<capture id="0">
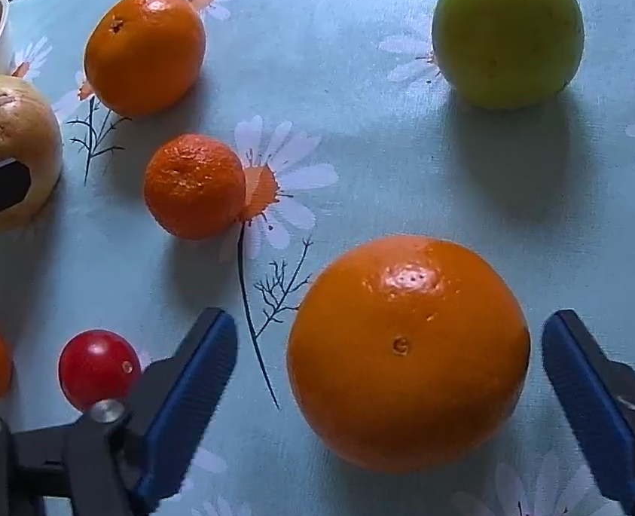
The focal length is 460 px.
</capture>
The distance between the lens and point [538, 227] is 5.4in.
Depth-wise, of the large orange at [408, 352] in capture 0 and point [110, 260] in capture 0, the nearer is the large orange at [408, 352] in capture 0.
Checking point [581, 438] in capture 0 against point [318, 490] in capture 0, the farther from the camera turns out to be point [318, 490] in capture 0.
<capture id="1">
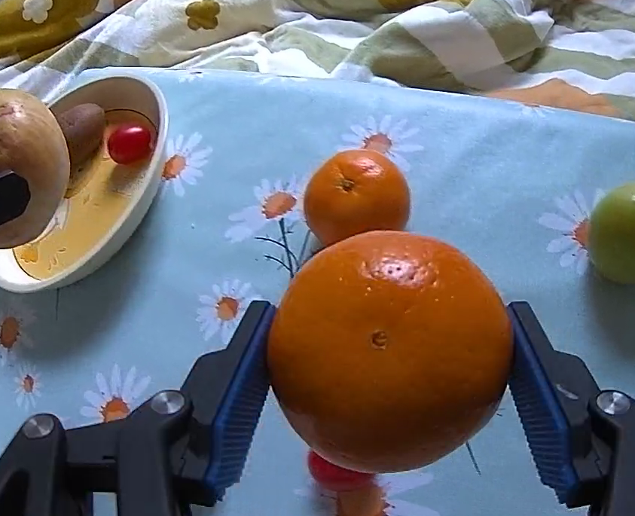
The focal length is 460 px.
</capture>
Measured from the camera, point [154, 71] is 16.0in away.
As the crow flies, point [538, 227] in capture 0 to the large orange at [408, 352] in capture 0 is 3.0in.
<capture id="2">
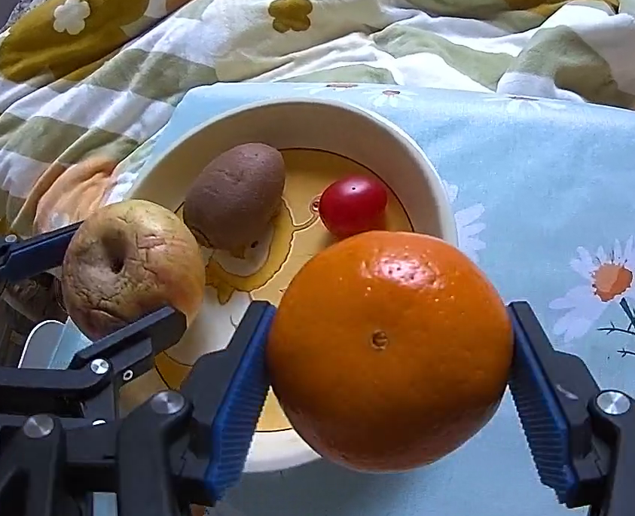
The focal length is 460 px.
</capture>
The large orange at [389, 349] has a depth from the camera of 3.4in.
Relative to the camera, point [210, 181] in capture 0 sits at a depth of 5.7in.
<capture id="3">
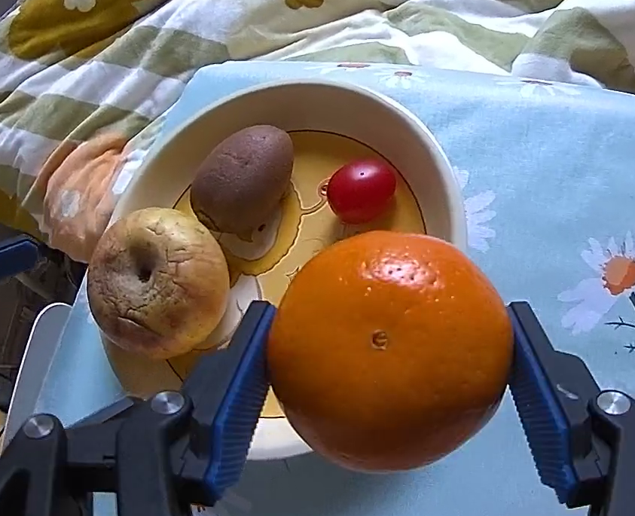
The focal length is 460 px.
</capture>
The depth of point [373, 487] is 7.7in.
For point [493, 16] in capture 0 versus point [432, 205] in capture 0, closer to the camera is point [493, 16] in capture 0.
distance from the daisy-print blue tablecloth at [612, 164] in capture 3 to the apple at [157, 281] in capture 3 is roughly 9.2in
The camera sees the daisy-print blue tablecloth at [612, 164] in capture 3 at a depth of 8.1in.
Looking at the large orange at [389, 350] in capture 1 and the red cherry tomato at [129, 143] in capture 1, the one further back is the red cherry tomato.
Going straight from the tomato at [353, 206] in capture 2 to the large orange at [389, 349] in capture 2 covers 5.6in.
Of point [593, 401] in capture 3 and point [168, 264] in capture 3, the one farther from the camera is point [168, 264] in capture 3.
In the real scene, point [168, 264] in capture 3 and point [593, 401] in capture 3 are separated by 6.8in, point to point.
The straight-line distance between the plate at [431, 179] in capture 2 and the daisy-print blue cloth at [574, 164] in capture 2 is 3.6in.
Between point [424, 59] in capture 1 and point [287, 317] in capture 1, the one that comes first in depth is point [287, 317] in capture 1.
